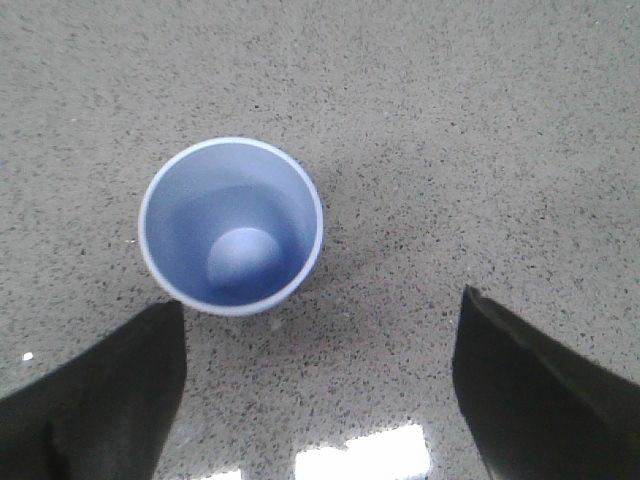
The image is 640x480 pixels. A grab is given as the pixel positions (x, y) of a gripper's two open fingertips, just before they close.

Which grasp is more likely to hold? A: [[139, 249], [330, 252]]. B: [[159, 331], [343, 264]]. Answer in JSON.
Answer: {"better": "A", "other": "slips"}

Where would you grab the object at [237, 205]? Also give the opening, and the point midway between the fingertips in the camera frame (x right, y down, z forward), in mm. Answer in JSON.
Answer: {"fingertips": [[143, 265], [326, 212]], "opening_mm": 90, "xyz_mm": [-40, 10, 237]}

